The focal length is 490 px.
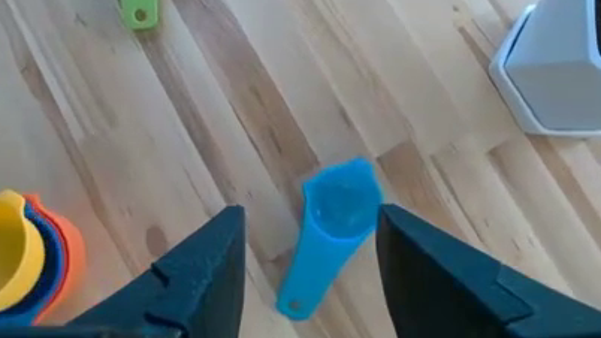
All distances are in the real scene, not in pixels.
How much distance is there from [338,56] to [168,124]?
0.546 ft

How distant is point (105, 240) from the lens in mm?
396

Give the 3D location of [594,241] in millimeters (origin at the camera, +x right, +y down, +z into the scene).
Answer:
(259, 63, 445)

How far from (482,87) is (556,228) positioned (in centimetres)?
14.1

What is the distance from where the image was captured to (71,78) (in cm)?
41.1

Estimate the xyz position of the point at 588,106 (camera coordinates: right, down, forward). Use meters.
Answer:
(0.210, -0.046, 0.364)

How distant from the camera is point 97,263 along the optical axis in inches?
15.44

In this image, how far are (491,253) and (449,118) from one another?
0.404 ft

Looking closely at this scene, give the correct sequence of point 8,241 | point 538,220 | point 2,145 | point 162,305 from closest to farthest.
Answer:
point 162,305 < point 8,241 < point 2,145 < point 538,220

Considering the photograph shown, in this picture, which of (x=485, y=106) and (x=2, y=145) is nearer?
(x=2, y=145)

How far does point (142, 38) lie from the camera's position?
42.3cm

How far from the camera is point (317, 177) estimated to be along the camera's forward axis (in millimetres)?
394

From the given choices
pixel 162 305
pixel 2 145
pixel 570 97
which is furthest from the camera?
pixel 2 145

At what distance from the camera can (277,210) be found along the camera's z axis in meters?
0.42

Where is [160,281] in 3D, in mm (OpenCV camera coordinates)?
(-20, 16, 68)

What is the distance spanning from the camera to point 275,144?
42.4 cm

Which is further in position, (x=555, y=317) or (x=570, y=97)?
(x=570, y=97)

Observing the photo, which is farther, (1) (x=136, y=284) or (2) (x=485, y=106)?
(2) (x=485, y=106)

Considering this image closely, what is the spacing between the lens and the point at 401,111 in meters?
0.44

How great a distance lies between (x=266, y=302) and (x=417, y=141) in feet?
0.63

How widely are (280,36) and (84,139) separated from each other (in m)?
0.20

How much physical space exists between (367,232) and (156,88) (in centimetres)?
21.9

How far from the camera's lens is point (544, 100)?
0.40m
